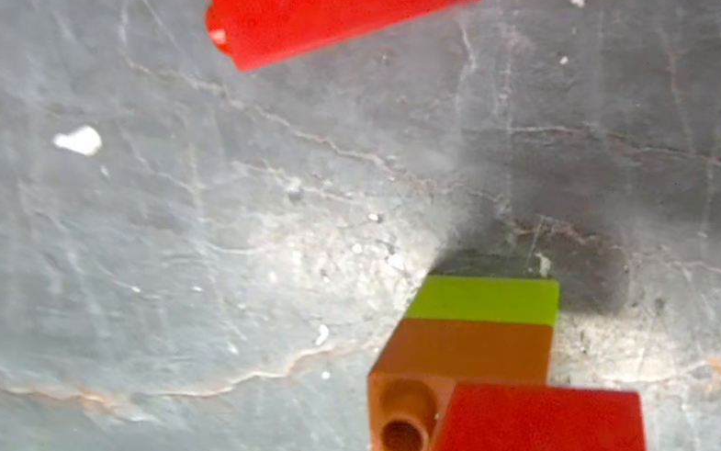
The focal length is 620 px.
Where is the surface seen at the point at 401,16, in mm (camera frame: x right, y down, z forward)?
(7, -32, 99)

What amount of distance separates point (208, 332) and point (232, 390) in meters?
0.016

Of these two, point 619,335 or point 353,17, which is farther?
point 619,335

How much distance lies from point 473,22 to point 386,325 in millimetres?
71

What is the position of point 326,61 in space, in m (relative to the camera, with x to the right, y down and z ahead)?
(-0.007, -0.034, 0.140)

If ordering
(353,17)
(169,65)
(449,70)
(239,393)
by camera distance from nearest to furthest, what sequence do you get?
(353,17), (449,70), (169,65), (239,393)

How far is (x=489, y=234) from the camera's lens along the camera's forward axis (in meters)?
0.139

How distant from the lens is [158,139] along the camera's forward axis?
16.2cm

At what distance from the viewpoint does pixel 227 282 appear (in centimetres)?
16.8

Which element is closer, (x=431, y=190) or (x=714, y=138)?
(x=714, y=138)

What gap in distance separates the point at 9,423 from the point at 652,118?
0.615ft

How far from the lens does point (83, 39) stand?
160 mm

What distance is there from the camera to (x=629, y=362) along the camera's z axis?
13.7cm

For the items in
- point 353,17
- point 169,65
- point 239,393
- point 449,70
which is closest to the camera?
point 353,17

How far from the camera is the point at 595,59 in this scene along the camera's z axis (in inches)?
4.64

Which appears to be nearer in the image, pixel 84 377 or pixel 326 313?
pixel 326 313

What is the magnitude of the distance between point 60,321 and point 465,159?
0.115m

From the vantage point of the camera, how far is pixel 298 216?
155 mm

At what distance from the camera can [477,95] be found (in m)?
0.130

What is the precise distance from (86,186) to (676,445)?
15.3 cm

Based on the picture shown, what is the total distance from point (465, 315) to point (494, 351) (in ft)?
0.043

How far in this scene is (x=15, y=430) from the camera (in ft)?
0.682

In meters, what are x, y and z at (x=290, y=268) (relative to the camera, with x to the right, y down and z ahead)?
(-0.015, 0.009, 0.161)
